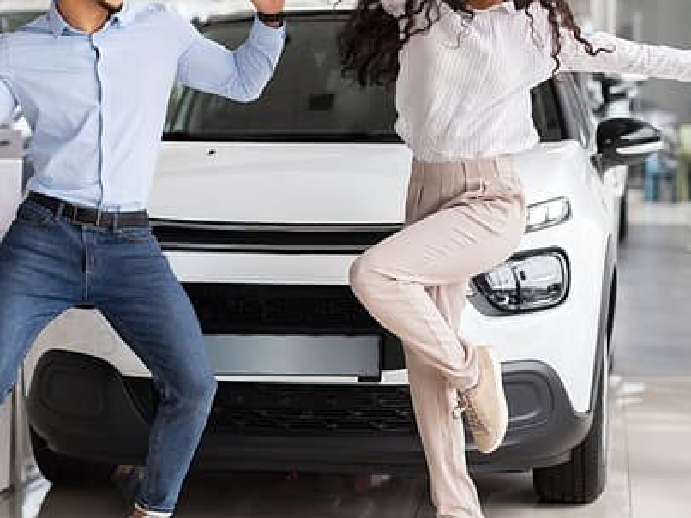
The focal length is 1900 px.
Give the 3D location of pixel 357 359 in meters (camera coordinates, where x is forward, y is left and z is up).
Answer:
(5.12, -0.03, -0.27)

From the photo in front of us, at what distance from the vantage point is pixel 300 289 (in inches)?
202

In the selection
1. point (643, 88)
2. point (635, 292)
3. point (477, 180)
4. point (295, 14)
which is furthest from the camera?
point (643, 88)

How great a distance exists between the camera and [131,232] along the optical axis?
16.3 ft

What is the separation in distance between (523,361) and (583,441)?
69 centimetres

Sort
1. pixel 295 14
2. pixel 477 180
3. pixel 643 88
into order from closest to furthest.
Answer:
pixel 477 180
pixel 295 14
pixel 643 88

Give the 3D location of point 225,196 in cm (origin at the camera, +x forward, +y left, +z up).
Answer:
(533, 34, 18)

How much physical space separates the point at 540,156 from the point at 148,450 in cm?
142

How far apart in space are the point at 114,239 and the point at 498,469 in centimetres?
127

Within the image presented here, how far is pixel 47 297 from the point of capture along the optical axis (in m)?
4.99

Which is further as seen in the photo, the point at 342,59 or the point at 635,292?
the point at 635,292

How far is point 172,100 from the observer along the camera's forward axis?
6.44m

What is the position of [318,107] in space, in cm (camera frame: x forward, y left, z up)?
(605, 9, 48)

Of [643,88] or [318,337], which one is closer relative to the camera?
[318,337]

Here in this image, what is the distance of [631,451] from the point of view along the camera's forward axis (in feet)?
22.4

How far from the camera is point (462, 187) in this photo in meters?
4.91

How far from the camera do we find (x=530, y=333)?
17.0 feet

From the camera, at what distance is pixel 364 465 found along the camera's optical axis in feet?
17.2

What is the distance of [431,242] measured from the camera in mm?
4845

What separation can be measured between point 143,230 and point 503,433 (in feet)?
3.57

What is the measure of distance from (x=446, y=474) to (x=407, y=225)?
69 cm

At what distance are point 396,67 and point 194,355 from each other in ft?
3.14

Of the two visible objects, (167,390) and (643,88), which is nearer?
(167,390)
